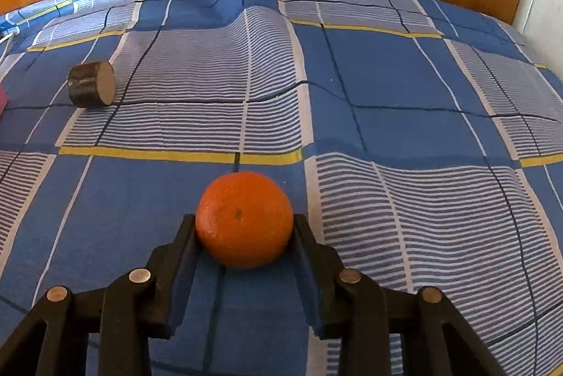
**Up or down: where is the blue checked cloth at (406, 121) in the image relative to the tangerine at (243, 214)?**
Up.

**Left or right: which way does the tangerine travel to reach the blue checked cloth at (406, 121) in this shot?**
Right.

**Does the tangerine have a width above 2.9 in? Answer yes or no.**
No.

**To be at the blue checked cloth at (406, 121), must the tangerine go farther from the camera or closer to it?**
Farther.

